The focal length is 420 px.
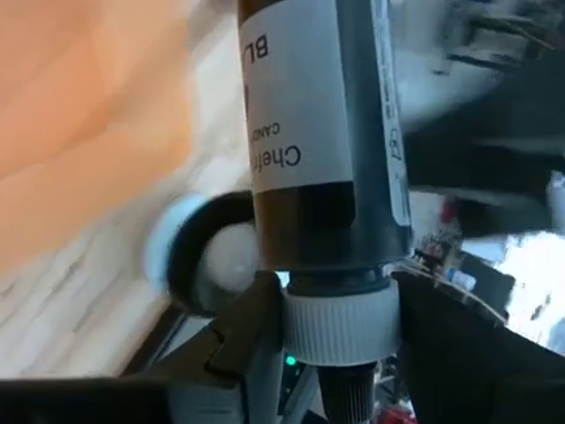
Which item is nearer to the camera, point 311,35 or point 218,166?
point 311,35

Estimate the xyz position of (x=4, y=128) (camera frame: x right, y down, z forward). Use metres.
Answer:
(-0.165, -0.050, 0.257)

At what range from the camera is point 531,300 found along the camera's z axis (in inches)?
133.52

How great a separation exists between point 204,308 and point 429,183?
240 mm

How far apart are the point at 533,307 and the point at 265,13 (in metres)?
3.96

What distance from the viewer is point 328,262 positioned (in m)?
0.09

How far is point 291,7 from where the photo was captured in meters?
0.09

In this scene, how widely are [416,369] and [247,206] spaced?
280mm

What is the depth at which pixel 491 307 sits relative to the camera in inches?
126.80

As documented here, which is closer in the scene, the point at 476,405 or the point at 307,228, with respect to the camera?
the point at 476,405

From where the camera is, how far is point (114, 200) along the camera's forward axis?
25.9 cm

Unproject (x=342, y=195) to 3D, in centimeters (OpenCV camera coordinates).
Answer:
(1.2, -0.3, 8.5)

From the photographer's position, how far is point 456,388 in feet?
0.22

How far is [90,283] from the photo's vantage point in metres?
0.36

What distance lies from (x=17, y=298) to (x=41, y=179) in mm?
92

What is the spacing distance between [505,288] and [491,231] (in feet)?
11.57

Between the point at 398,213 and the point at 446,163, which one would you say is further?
the point at 446,163

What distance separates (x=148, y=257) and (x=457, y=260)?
11.336 feet

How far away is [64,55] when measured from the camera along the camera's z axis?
0.27 meters

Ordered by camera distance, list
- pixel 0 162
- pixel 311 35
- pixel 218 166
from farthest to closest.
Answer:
1. pixel 218 166
2. pixel 0 162
3. pixel 311 35

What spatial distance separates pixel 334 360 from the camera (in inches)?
3.35

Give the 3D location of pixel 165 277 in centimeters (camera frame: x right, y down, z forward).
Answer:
(-9.6, 5.4, 35.0)

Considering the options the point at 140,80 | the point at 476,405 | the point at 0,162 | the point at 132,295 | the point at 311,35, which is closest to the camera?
the point at 476,405
